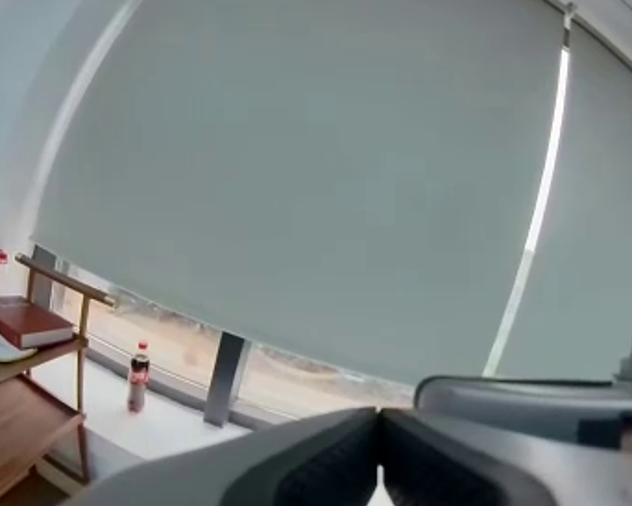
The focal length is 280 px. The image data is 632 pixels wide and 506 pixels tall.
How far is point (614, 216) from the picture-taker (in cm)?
74.0

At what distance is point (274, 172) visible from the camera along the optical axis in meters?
0.809

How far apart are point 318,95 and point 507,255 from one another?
0.792 meters

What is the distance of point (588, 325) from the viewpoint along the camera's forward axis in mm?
743

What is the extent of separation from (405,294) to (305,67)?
77.8 cm

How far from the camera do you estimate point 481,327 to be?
772 millimetres

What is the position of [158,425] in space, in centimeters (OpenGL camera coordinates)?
(-51.9, -52.5, -76.1)

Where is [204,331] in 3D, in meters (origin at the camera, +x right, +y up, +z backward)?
(-0.421, -0.284, -1.010)

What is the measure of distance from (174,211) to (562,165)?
4.386ft

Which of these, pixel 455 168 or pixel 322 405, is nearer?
pixel 455 168

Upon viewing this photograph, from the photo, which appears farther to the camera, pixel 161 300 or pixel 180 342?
pixel 180 342

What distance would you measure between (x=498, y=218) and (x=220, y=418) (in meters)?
1.133

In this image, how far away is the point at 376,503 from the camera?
2.114 feet

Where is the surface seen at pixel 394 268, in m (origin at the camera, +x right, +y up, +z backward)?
(0.228, -0.045, -0.789)

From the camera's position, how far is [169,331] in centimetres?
101.9

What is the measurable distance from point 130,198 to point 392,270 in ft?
2.771

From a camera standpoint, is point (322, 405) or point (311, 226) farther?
point (322, 405)

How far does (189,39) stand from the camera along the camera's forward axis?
834 millimetres

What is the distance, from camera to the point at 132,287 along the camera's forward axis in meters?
0.830

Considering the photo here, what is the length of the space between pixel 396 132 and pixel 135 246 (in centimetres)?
87.2

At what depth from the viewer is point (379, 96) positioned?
0.796m
